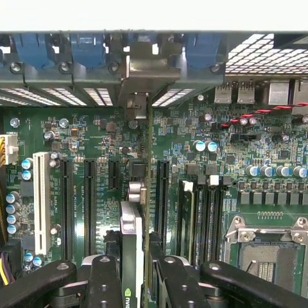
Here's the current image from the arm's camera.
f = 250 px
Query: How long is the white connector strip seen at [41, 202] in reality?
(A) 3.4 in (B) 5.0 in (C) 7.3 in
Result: (A)
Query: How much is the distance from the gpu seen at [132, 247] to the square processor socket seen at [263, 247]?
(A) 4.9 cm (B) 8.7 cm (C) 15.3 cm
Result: (C)
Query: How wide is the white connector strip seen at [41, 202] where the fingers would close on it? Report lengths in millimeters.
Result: 13 mm.
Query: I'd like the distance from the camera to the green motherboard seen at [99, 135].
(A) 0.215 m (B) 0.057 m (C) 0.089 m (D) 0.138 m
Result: (A)
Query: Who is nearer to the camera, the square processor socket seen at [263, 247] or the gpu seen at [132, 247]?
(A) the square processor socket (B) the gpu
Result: (B)
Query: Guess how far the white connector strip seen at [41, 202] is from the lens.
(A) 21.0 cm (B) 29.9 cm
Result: (A)
